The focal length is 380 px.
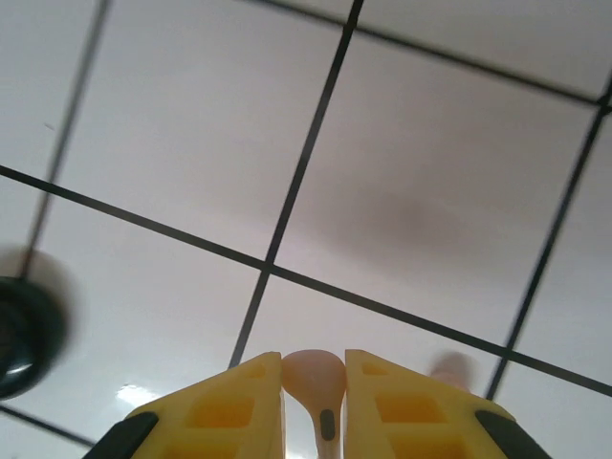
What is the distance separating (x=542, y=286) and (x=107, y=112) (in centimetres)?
18.8

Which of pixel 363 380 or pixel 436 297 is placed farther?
pixel 436 297

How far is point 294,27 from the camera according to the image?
148mm

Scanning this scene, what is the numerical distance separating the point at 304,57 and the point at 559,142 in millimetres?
103

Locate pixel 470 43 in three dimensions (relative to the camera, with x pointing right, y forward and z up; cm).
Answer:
(6.3, 14.2, 7.2)

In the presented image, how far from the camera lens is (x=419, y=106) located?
14.5 centimetres

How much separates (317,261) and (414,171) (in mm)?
51

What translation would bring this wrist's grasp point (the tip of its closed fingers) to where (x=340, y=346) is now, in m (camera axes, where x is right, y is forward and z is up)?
(0.012, 0.058, -0.011)

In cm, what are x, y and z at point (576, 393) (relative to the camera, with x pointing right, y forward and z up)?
(10.4, 14.4, -6.2)

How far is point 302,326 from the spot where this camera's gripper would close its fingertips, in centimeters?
5.9

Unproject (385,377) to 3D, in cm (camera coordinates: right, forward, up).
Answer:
(1.6, 7.5, -2.9)

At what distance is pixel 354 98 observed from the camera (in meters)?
0.15

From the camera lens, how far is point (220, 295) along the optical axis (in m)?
0.15

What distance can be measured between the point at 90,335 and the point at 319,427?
12.0 cm

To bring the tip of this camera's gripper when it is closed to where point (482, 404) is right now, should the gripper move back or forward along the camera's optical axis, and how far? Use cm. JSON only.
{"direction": "back", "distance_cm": 2.8}

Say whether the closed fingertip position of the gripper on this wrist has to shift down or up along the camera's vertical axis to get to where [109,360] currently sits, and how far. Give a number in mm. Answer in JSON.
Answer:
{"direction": "down", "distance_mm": 20}

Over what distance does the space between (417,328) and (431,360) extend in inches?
0.56

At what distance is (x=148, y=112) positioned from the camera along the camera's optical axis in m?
0.15

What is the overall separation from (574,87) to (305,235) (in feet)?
0.38

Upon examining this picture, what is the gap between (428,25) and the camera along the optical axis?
14.3cm

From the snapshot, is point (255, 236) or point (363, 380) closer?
point (363, 380)

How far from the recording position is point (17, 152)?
0.16 m

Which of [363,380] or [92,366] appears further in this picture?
[92,366]

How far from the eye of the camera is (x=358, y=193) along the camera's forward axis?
0.15 m

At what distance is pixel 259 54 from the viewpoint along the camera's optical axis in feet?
0.49
